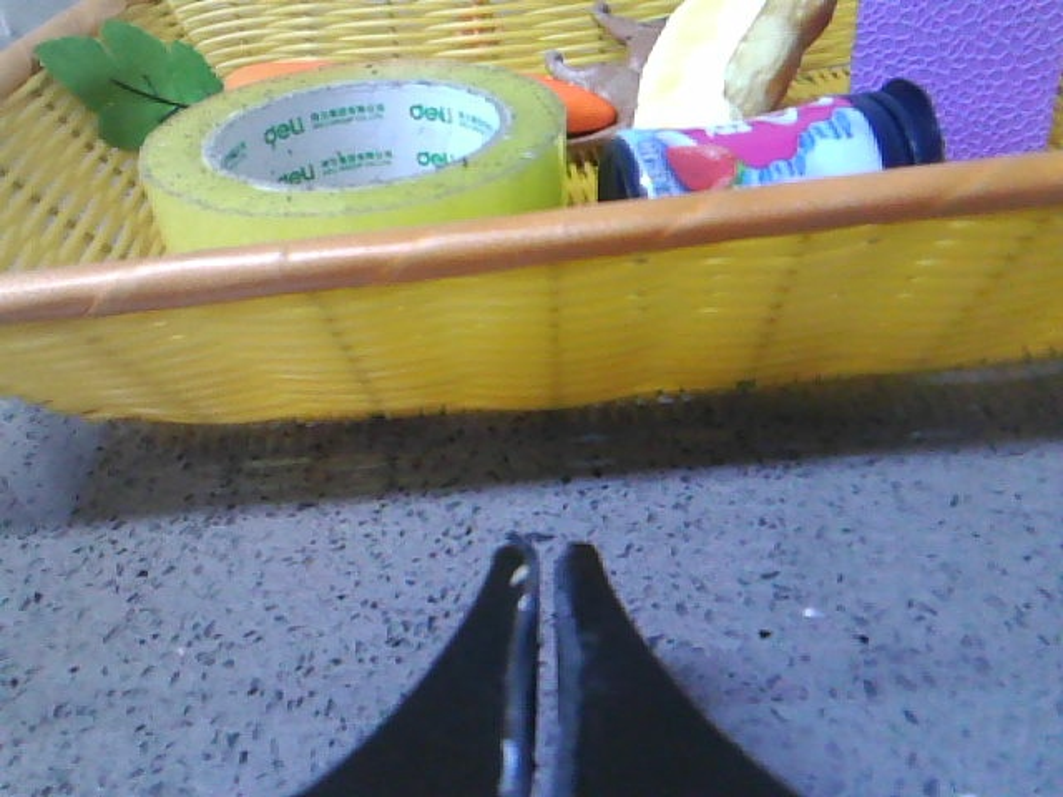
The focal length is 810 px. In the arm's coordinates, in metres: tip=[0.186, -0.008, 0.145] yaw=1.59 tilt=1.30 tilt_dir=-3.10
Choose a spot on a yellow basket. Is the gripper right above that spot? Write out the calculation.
Yellow basket: pixel (497, 332)
Spot straight below the gripper: (572, 783)
Offset right in the picture ≈ -0.007 m
Offset up in the picture ≈ 0.064 m
Picture right, in the arm's axes = (cos(yaw), sin(yaw)) = (cos(1.59), sin(1.59)) = (-0.019, 1.000)
Picture up, in the arm's axes = (-sin(yaw), cos(yaw)) = (-1.000, -0.019)
Move = offset right * picture right + offset up * picture up = -0.007 * (-0.019, 1.000) + 0.064 * (-1.000, -0.019) = (-0.064, -0.008) m
New position = tip + move = (0.186, -0.008) + (-0.064, -0.008) = (0.122, -0.016) m
Length of the move = sqrt((-0.064)^2 + (-0.008)^2) = 0.064 m
Lined up (within 0.02 m)? 0.064 >= 0.02, so no
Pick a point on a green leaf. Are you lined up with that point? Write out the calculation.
Green leaf: pixel (127, 75)
Spot straight below the gripper: (572, 783)
Offset right in the picture ≈ -0.140 m
Offset up in the picture ≈ 0.227 m
Picture right, in the arm's axes = (cos(yaw), sin(yaw)) = (cos(1.59), sin(1.59)) = (-0.019, 1.000)
Picture up, in the arm's axes = (-sin(yaw), cos(yaw)) = (-1.000, -0.019)
Move = offset right * picture right + offset up * picture up = -0.140 * (-0.019, 1.000) + 0.227 * (-1.000, -0.019) = (-0.224, -0.144) m
New position = tip + move = (0.186, -0.008) + (-0.224, -0.144) = (-0.038, -0.152) m
Length of the move = sqrt((-0.224)^2 + (-0.144)^2) = 0.266 m
Lined up (within 0.02 m)? 0.266 >= 0.02, so no
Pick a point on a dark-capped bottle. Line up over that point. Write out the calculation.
Dark-capped bottle: pixel (764, 143)
Spot straight below the gripper: (572, 783)
Offset right in the picture ≈ 0.060 m
Offset up in the picture ≈ 0.121 m
Picture right, in the arm's axes = (cos(yaw), sin(yaw)) = (cos(1.59), sin(1.59)) = (-0.019, 1.000)
Picture up, in the arm's axes = (-sin(yaw), cos(yaw)) = (-1.000, -0.019)
Move = offset right * picture right + offset up * picture up = 0.060 * (-0.019, 1.000) + 0.121 * (-1.000, -0.019) = (-0.122, 0.058) m
New position = tip + move = (0.186, -0.008) + (-0.122, 0.058) = (0.064, 0.050) m
Length of the move = sqrt((-0.122)^2 + 0.058^2) = 0.135 m
Lined up to begin with (within 0.02 m)? 0.135 >= 0.02, so no
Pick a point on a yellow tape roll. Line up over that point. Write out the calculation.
Yellow tape roll: pixel (359, 143)
Spot straight below the gripper: (572, 783)
Offset right in the picture ≈ -0.054 m
Offset up in the picture ≈ 0.180 m
Picture right, in the arm's axes = (cos(yaw), sin(yaw)) = (cos(1.59), sin(1.59)) = (-0.019, 1.000)
Picture up, in the arm's axes = (-sin(yaw), cos(yaw)) = (-1.000, -0.019)
Move = offset right * picture right + offset up * picture up = -0.054 * (-0.019, 1.000) + 0.180 * (-1.000, -0.019) = (-0.179, -0.057) m
New position = tip + move = (0.186, -0.008) + (-0.179, -0.057) = (0.007, -0.065) m
Length of the move = sqrt((-0.179)^2 + (-0.057)^2) = 0.188 m
Lined up to begin with (within 0.02 m)? 0.188 >= 0.02, so no
